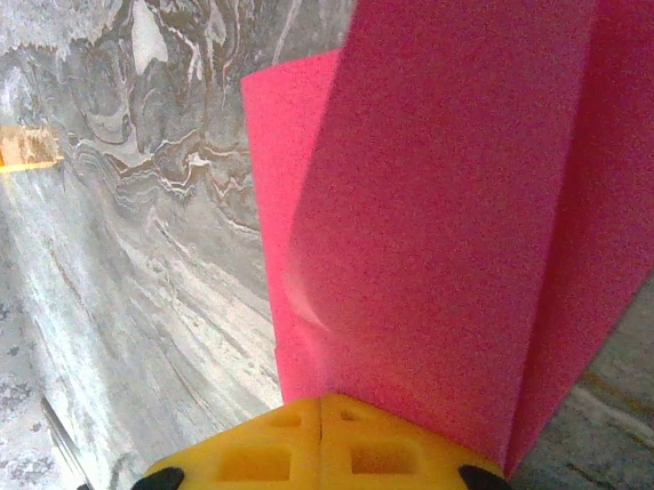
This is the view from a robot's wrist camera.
How far is the spot at pixel (141, 321) from where the picture was taken? A rough figure will do. Say it as you would aloud.
Eighteen centimetres.

Is the spot at pixel (407, 452) set back farther from the camera than the spot at pixel (191, 134)? (Y/N)
N.

What's the 3D distance the spot at pixel (56, 327) to the spot at pixel (361, 104)? A rough figure will do. Say it as you would aloud.
Thirty-seven centimetres.

depth of the spot at pixel (56, 327)
A rough figure will do. Say it as you would aloud.
Thirty-five centimetres.

Which is closest to the camera between the spot at pixel (361, 104) and the spot at pixel (14, 311)?
The spot at pixel (361, 104).

Where along the depth axis is the spot at pixel (389, 409), counting from the camera? A rough figure will do. Say it as you would aloud.
Eight centimetres.

